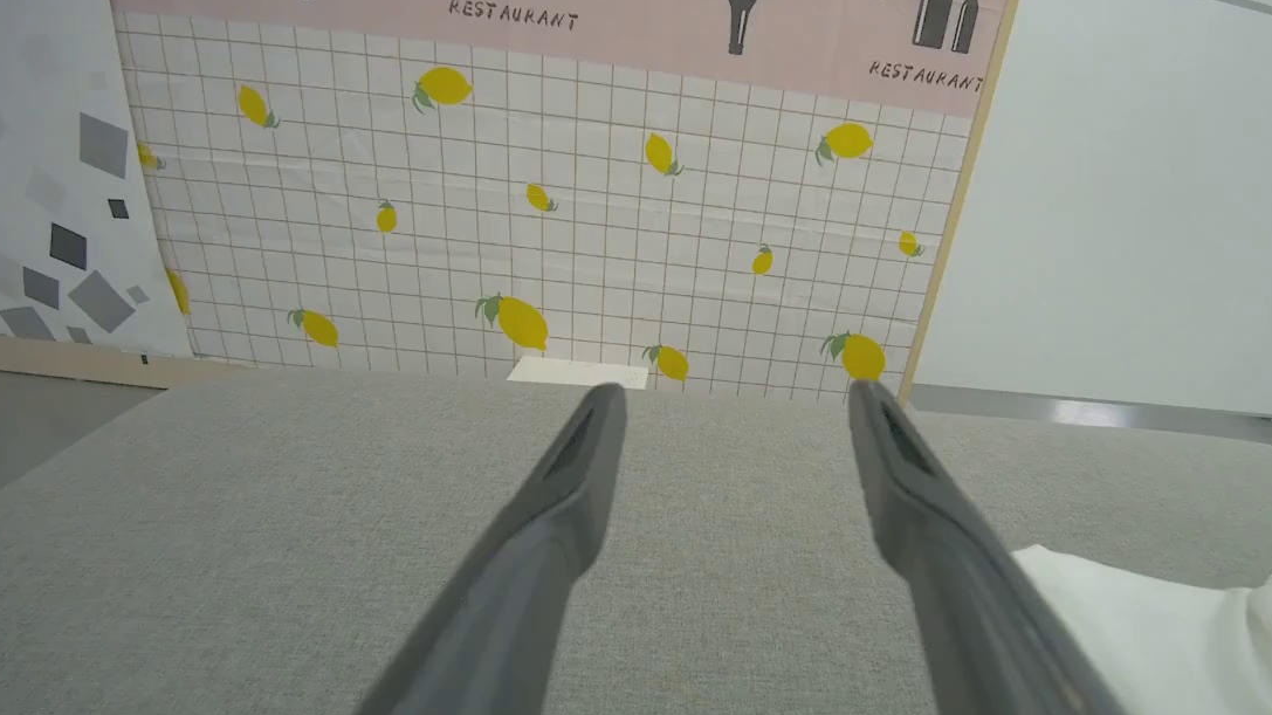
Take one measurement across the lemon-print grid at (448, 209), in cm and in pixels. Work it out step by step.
True size ~ 126.5 cm
Endpoints: (151, 185), (935, 250)
Size in pixels = sqrt((935 - 151)**2 + (250 - 185)**2) = 787 px
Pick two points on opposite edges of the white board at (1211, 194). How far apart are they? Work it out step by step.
True size ~ 76.9 cm
Endpoints: (1152, 403), (1263, 14)
Size in pixels = sqrt((1263 - 1152)**2 + (403 - 14)**2) = 405 px
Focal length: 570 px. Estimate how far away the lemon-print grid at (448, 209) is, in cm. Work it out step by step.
Distance = focal length * true size / size in pixels = 570 * 126.5 / 787 = 91.6 cm
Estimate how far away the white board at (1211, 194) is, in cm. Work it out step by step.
Distance = focal length * true size / size in pixels = 570 * 76.9 / 405 = 108.2 cm
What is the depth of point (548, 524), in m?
0.077
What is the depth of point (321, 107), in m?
0.824
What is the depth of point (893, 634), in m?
0.275
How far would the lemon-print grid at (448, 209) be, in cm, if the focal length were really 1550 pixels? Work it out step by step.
Distance = focal length * true size / size in pixels = 1550 * 126.5 / 787 = 249.1 cm
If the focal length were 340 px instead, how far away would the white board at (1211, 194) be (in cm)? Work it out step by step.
Distance = focal length * true size / size in pixels = 340 * 76.9 / 405 = 64.6 cm
